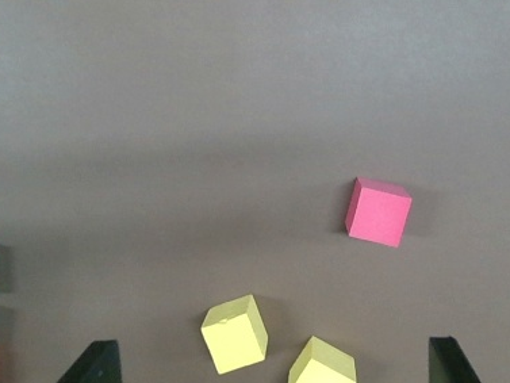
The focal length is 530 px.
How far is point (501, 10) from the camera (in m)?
0.62
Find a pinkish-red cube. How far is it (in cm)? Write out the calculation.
Location: (380, 205)
Edges: (349, 205), (406, 219)
Span in pixels = √((406 - 349)² + (219 - 205)²) = 59 px
Physical span ≈ 6.6 cm
Distance from the camera = focal length · physical span / span in pixels = 530 · 6.6 / 59 = 59.3 cm
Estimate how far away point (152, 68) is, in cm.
63.0
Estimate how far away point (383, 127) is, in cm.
63.8
